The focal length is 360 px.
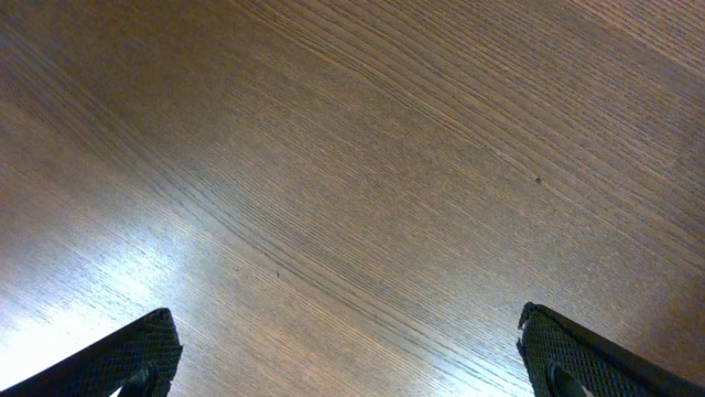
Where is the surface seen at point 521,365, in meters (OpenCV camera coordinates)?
(0.133, 0.132, 0.281)

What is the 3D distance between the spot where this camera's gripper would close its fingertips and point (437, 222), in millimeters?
187

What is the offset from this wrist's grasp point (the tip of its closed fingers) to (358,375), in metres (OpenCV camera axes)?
(0.005, 0.120, 0.217)

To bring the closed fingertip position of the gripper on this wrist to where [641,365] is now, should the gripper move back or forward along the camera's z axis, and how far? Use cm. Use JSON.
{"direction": "back", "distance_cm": 3.3}

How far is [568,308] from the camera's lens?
26.4cm

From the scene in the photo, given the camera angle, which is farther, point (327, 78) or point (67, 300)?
point (67, 300)

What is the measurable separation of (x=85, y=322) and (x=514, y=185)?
426 mm

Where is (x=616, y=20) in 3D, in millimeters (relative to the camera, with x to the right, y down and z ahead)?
(164, -112, 222)

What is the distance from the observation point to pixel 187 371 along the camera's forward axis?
0.349 metres

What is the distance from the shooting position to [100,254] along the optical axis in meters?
0.339

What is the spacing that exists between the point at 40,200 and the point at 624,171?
19.43 inches

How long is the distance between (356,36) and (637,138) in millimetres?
200

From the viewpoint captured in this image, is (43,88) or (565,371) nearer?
(565,371)

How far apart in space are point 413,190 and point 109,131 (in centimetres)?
26.6

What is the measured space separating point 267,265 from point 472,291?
6.65 inches

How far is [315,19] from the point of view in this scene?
0.840 ft

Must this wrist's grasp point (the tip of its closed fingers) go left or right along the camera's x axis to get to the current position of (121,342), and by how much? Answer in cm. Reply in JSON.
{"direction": "left", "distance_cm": 4.7}

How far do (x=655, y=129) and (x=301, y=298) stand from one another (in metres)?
0.285

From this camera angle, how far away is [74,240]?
1.121 ft

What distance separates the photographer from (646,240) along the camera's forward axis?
0.803ft

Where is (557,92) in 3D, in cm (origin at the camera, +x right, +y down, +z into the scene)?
(13.6, -7.1, 23.6)

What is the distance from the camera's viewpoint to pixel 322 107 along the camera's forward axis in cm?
26.8

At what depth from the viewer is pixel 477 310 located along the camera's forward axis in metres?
0.278

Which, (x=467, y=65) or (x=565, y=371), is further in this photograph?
(x=467, y=65)

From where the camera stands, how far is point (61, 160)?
0.325 m

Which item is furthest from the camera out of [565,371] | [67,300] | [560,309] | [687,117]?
[67,300]

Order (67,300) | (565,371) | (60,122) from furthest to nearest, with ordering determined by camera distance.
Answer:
(67,300)
(60,122)
(565,371)
